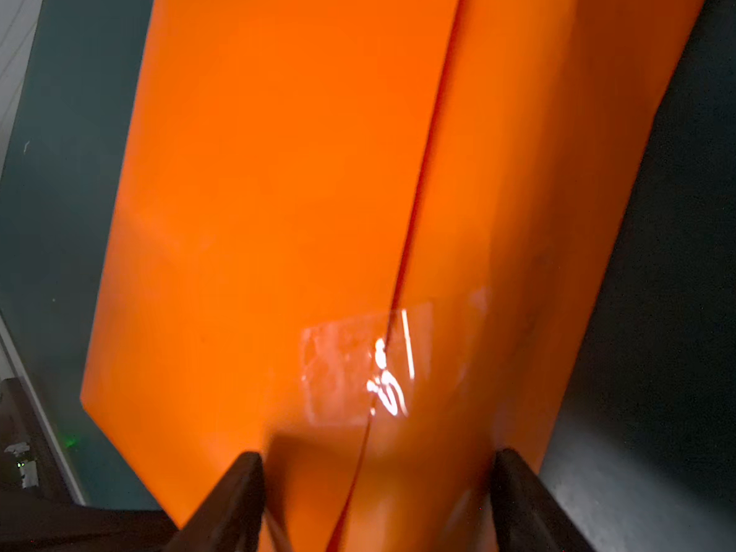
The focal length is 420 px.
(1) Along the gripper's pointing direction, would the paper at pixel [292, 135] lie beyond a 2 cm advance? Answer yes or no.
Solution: yes
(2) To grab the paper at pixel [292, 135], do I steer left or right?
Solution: left
